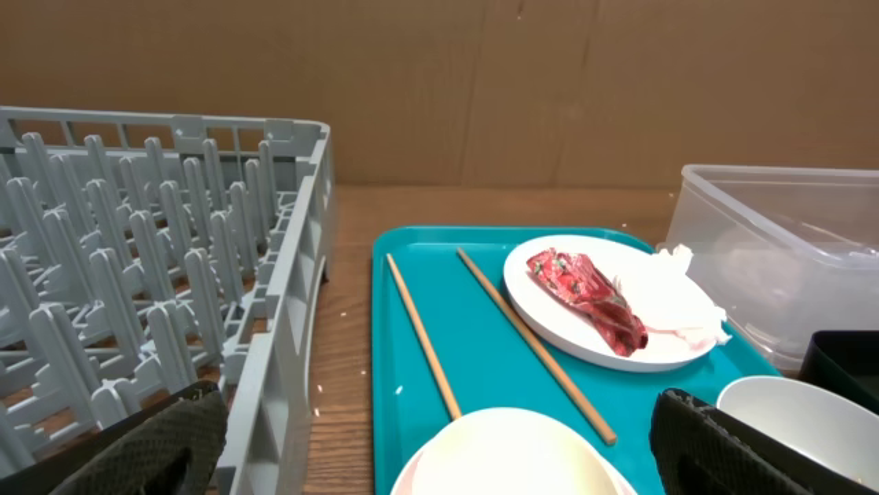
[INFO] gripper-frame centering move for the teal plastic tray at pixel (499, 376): right 4.2 centimetres / down 15.4 centimetres
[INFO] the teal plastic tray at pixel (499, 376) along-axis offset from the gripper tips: 18.1 centimetres
